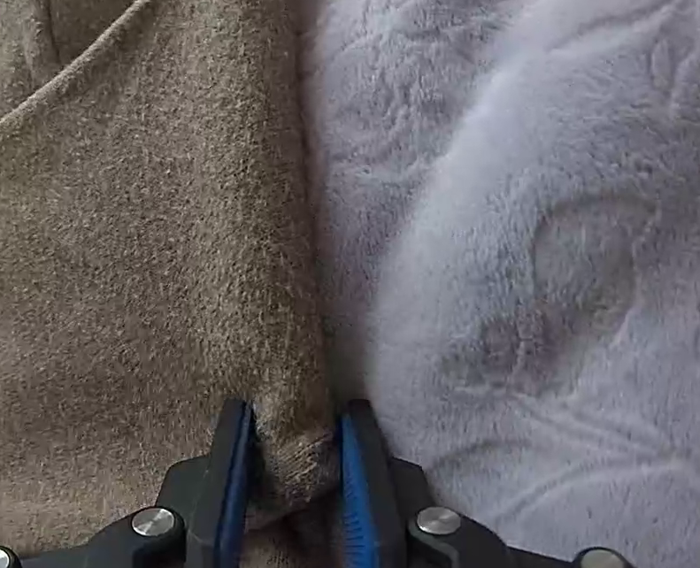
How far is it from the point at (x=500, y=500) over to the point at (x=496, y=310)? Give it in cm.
around 3.5 centimetres
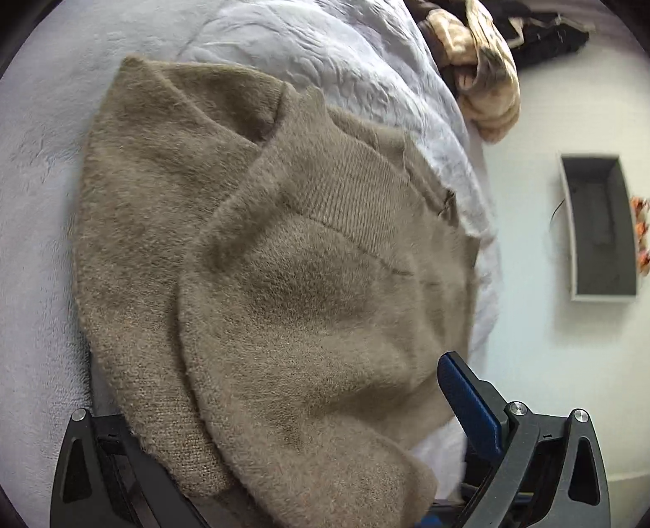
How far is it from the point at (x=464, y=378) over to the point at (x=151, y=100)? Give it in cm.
around 17.0 centimetres
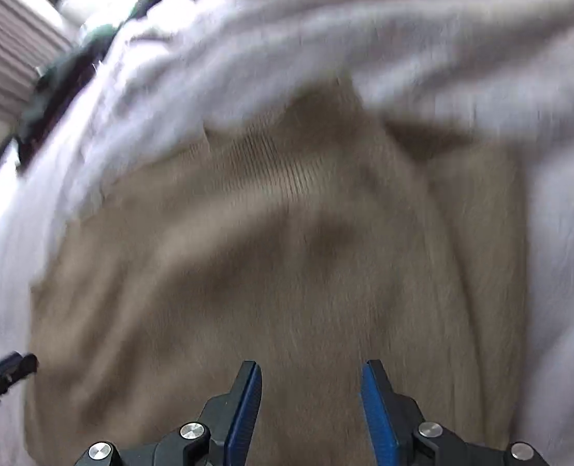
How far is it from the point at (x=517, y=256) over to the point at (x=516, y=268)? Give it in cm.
around 0.5 centimetres
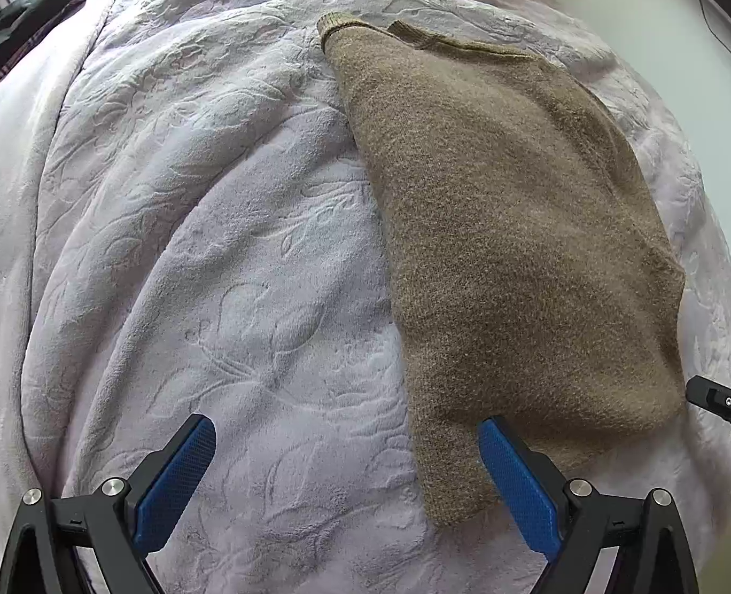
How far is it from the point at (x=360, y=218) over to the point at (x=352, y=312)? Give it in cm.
around 5.1 centimetres
